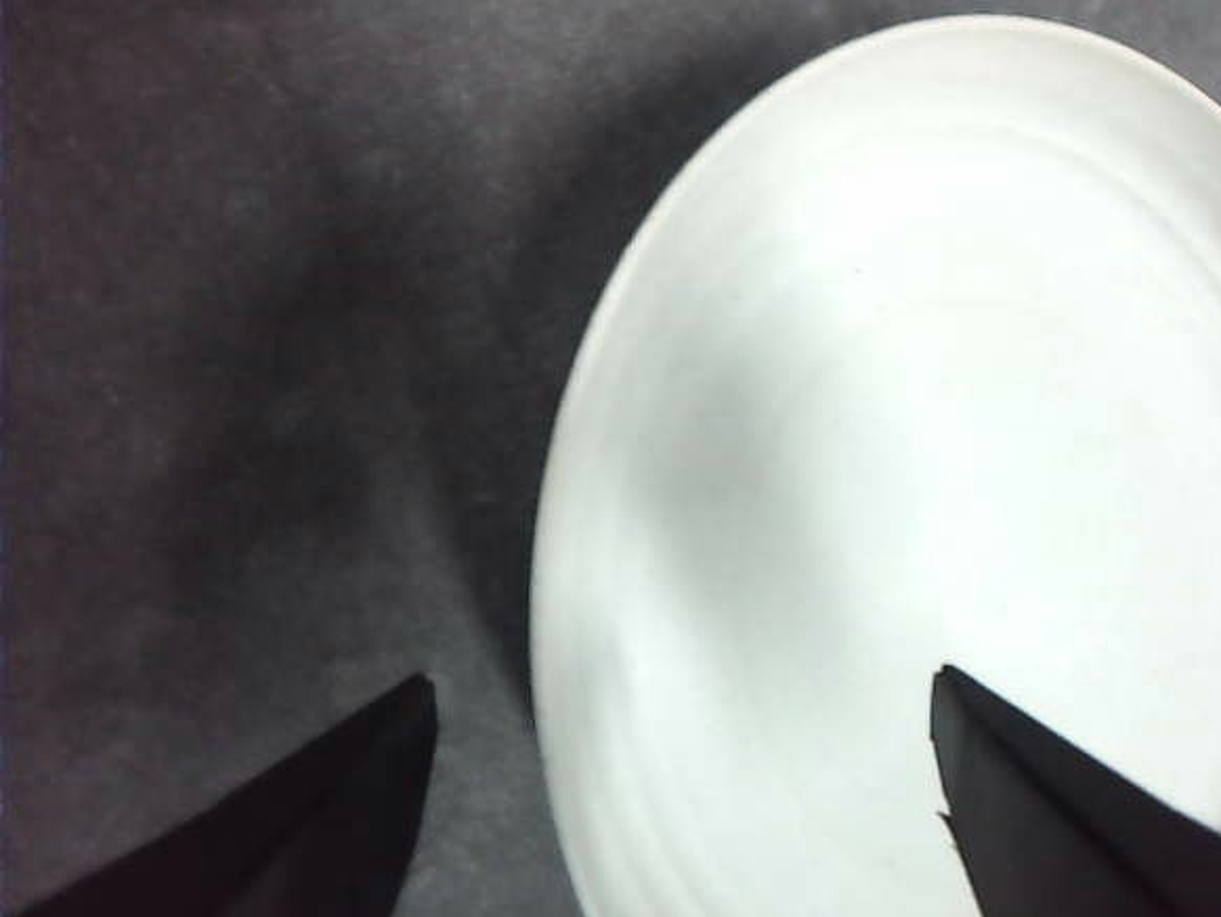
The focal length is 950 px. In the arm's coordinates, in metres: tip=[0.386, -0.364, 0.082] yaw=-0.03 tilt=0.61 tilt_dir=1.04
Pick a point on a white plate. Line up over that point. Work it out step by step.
White plate: at (945, 492)
Where the gripper would land: (621, 683)
Offset right in the picture ≈ 0.069 m
Offset up in the picture ≈ 0.036 m
Picture right, in the arm's axes = (cos(yaw), sin(yaw)) = (cos(-0.03), sin(-0.03)) = (1.000, -0.030)
Picture up, in the arm's axes = (-sin(yaw), cos(yaw)) = (0.030, 1.000)
Move = offset right × picture right + offset up × picture up = 0.069 × (1.000, -0.030) + 0.036 × (0.030, 1.000) = (0.070, 0.034) m
Target = tip + move = (0.386, -0.364) + (0.070, 0.034) = (0.456, -0.330) m
Distance to move = √(0.070² + 0.034²) = 0.078 m
Lined up already (within 0.02 m)? 0.078 ≥ 0.02, so no
